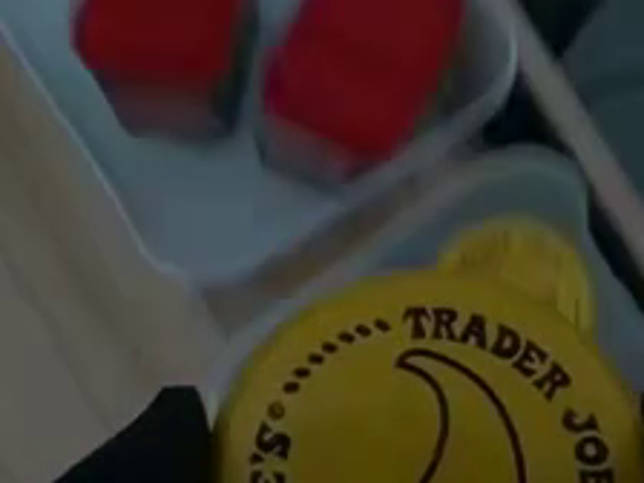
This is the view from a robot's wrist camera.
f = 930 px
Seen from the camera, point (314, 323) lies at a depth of 9.7 centimetres.
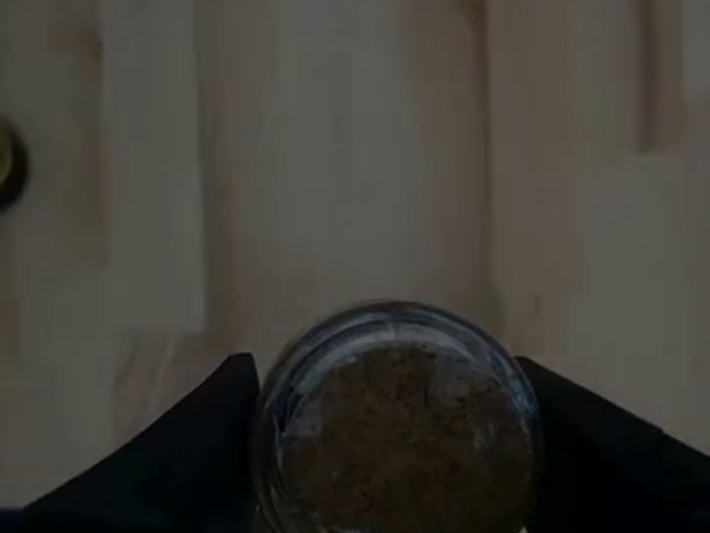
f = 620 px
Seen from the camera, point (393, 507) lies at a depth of 7.5 centimetres.
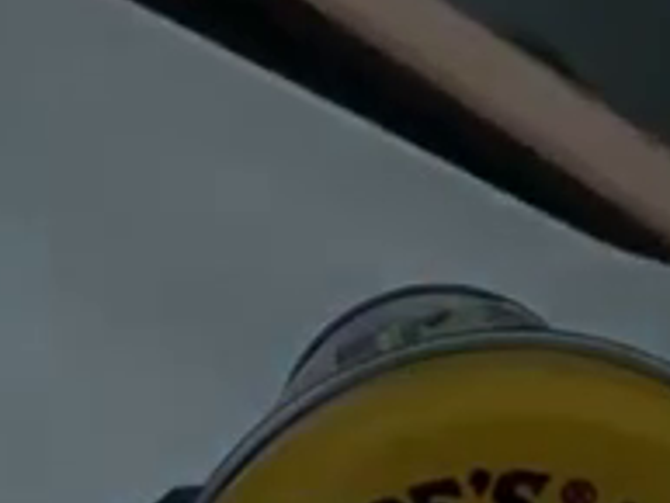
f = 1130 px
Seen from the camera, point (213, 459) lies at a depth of 17.8 centimetres.
